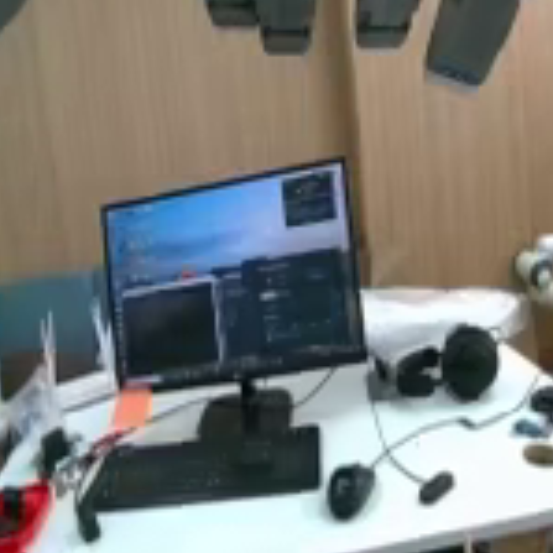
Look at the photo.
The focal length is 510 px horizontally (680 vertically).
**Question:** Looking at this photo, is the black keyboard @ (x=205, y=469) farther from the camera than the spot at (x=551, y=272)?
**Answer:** No

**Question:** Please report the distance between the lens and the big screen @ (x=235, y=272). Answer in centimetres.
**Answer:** Approximately 109.7 centimetres

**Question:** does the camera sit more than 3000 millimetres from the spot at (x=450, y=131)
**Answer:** No

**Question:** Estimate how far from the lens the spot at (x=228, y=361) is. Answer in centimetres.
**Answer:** Approximately 110.6 centimetres

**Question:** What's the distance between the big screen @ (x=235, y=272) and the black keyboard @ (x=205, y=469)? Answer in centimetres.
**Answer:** Approximately 31.0 centimetres

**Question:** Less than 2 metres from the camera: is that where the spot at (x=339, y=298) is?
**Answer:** Yes

